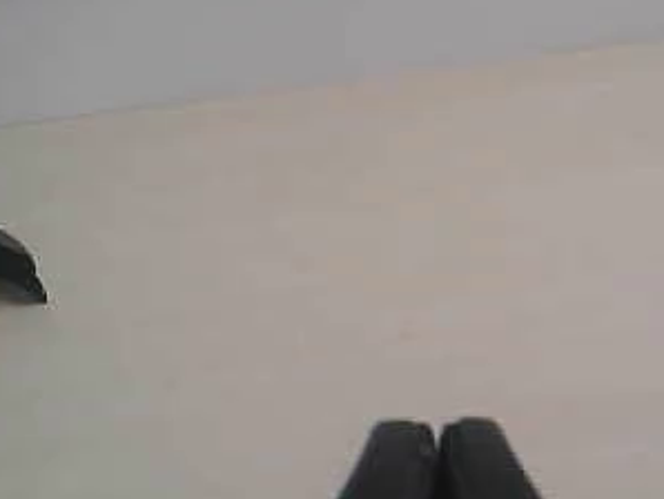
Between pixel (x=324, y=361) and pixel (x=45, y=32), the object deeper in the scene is pixel (x=45, y=32).
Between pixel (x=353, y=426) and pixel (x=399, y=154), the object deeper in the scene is pixel (x=399, y=154).
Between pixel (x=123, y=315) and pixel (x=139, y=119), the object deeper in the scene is pixel (x=139, y=119).
